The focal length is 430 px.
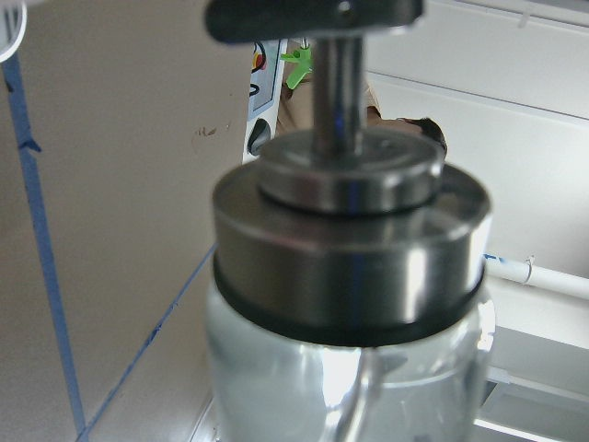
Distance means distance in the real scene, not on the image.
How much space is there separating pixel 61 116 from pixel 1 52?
74mm

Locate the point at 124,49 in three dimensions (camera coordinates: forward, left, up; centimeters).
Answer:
(28.1, 11.3, 11.3)

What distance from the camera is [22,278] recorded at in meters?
0.24

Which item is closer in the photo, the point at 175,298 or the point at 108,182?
the point at 108,182

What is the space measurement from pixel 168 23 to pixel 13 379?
0.27 m

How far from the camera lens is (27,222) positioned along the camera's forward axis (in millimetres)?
233

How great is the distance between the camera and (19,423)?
270 mm

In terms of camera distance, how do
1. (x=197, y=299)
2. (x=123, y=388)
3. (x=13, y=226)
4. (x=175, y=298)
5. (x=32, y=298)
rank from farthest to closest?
1. (x=197, y=299)
2. (x=175, y=298)
3. (x=123, y=388)
4. (x=32, y=298)
5. (x=13, y=226)

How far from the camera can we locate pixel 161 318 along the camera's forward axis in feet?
1.56

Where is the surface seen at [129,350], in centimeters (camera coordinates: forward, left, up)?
(41.1, 16.1, -12.6)

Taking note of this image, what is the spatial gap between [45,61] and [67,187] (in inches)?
2.99

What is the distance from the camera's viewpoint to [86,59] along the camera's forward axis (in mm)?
246

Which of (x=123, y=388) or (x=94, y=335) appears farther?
(x=123, y=388)

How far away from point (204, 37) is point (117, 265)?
0.22 meters

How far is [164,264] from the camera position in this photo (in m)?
0.44

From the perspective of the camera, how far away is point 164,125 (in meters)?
0.36

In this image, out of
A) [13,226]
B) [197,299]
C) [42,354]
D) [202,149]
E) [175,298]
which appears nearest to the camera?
[13,226]

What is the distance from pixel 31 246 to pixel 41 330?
0.205 ft

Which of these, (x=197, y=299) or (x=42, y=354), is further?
(x=197, y=299)

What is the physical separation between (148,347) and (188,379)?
0.731 ft

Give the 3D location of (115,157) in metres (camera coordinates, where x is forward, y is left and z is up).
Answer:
(0.303, 0.128, 0.045)

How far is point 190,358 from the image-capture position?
64.4cm

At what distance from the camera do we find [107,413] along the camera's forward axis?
1.305ft
